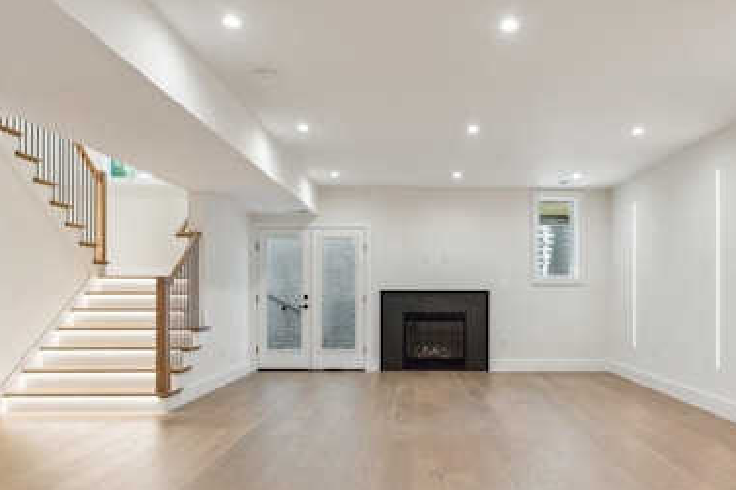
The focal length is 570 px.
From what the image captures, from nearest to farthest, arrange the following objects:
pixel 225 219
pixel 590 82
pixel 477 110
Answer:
pixel 590 82
pixel 477 110
pixel 225 219

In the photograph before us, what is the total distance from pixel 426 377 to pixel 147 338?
3.46 meters

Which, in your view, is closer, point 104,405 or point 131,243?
point 104,405

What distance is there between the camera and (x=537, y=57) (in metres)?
3.80

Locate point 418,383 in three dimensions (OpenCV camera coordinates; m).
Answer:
(0.67, 1.77, 7.09)

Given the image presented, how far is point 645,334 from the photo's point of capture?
680 cm

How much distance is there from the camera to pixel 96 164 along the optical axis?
29.3ft

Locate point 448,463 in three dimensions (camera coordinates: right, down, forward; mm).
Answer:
(528, 1425, 3564)

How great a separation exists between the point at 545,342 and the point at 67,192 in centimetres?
654

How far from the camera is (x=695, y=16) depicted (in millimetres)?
3134

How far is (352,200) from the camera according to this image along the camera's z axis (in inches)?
341

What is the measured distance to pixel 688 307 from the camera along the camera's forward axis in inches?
222

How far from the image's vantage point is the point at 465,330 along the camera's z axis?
824 cm

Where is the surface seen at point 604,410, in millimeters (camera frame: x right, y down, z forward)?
(2284, 1600, 5154)

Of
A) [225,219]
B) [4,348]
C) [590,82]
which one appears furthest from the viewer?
[225,219]

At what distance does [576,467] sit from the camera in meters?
3.40

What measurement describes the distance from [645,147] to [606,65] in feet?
7.99

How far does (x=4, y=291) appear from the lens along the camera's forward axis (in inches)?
241

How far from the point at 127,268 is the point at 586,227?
6.70 metres

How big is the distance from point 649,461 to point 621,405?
82.0 inches

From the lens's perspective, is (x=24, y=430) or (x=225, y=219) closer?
(x=24, y=430)

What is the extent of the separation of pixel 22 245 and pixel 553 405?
18.8 ft

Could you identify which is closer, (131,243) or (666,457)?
(666,457)
